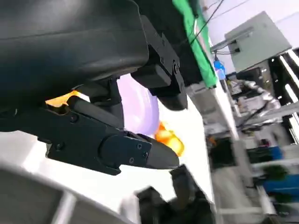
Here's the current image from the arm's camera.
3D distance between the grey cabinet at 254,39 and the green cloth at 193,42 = 74.4 centimeters.
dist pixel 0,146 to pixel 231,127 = 137.4 centimeters.
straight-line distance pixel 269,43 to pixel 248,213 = 226.6 centimeters.
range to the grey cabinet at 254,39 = 135.6 centimeters.
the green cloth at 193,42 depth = 90.4 centimeters.
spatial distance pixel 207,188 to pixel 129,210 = 43.8 centimeters.
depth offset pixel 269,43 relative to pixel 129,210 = 96.5 centimeters.
